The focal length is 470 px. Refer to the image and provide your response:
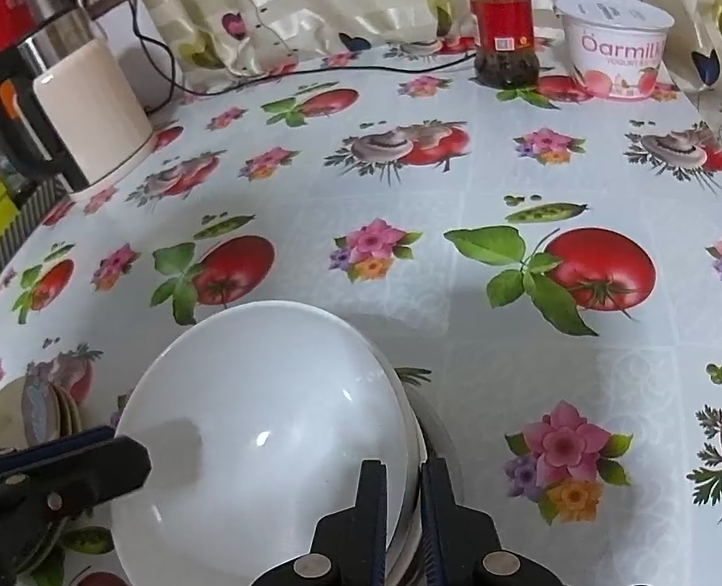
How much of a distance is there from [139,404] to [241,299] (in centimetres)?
15.3

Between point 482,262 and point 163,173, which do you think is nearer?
point 482,262

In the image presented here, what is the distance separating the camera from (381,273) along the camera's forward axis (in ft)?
0.929

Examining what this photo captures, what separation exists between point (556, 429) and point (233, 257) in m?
0.249

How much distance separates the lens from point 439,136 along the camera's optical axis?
0.376 m

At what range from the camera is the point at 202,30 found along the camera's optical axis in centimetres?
55.4

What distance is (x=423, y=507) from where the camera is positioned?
9.7cm

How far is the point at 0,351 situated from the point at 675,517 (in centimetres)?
55.7

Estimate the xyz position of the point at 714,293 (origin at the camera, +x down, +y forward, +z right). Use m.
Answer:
(-0.006, 0.211, 0.201)

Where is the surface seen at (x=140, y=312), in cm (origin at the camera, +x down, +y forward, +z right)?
(1.1, 32.8, -16.9)

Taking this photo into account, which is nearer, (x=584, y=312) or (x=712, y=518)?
(x=712, y=518)

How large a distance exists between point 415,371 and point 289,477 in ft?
0.309

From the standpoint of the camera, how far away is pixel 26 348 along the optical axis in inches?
14.00

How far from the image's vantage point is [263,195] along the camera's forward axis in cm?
37.8

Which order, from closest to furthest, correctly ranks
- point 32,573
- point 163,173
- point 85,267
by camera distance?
point 32,573
point 85,267
point 163,173

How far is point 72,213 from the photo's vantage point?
506 millimetres

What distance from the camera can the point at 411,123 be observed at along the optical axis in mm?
402

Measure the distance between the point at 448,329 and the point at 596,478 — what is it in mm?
108

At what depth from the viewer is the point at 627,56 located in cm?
32.6

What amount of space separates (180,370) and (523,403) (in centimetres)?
15.1

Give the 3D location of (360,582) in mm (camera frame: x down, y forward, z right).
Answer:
(51, 71, -1)

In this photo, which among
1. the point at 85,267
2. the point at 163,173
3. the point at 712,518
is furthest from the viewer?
the point at 163,173

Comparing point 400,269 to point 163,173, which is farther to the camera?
point 163,173
